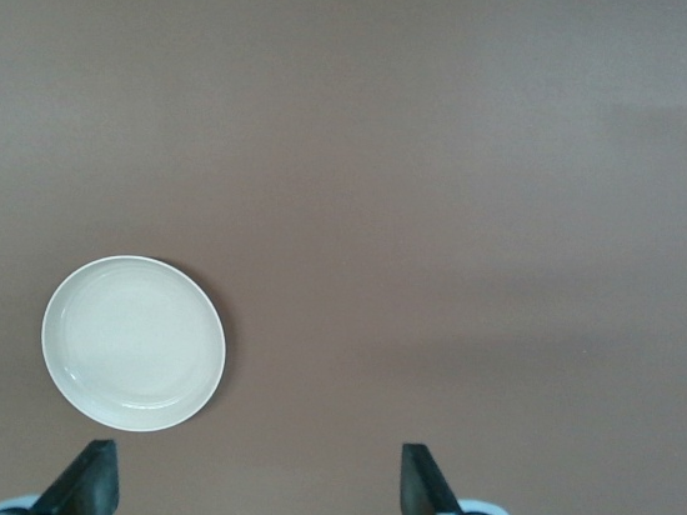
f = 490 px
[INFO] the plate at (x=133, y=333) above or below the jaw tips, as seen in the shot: above
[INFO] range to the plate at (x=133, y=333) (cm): 53.5
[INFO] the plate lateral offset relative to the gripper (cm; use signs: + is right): -16.6
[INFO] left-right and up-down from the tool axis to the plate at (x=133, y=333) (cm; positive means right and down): -16.6, 4.4
